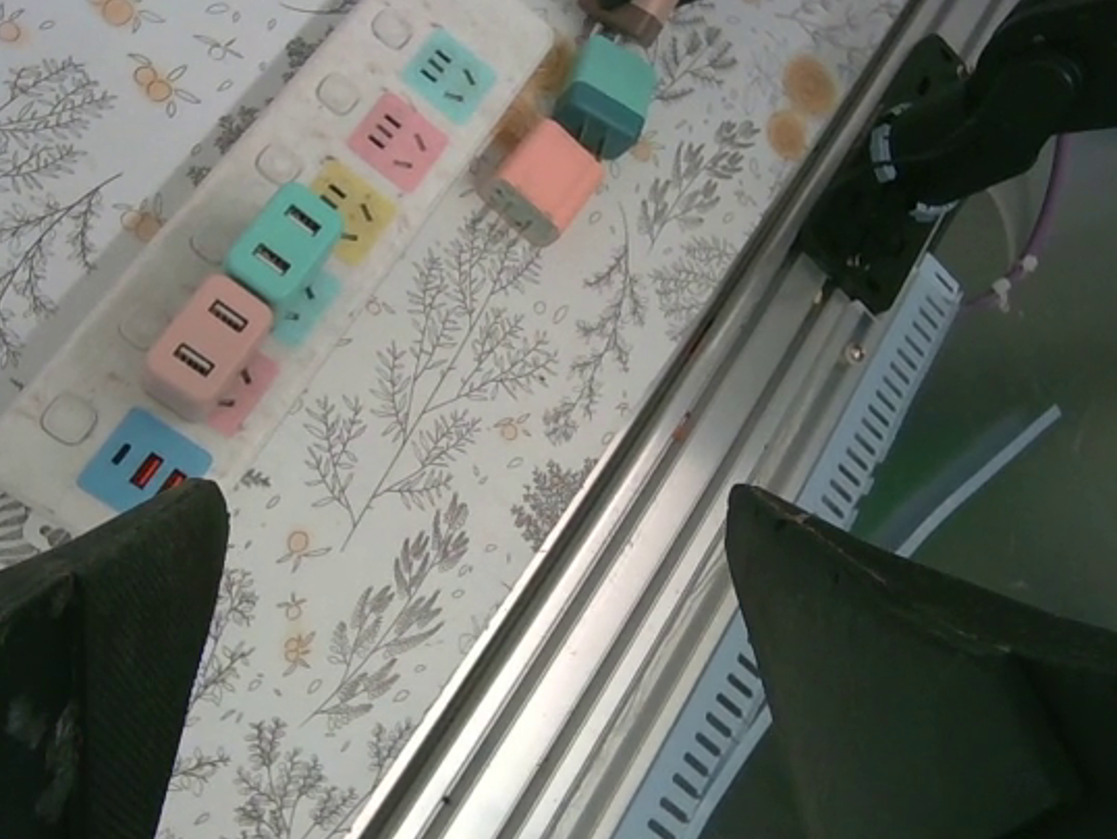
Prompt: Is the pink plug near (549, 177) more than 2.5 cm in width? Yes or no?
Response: yes

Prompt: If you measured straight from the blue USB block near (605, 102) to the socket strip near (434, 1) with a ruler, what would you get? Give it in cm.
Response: 9.3 cm

